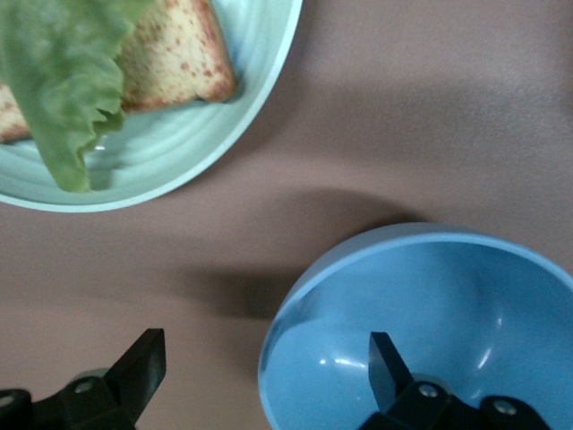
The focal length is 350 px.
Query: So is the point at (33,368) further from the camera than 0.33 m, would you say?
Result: no
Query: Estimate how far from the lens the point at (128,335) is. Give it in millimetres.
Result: Somewhere near 204 mm.
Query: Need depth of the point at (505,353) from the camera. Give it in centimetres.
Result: About 16.4 cm from the camera.
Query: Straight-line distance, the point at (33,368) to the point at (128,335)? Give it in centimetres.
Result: Around 7.1 cm, point to point.
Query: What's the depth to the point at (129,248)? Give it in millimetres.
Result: Roughly 183 mm.
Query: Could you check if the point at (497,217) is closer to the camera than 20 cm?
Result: yes
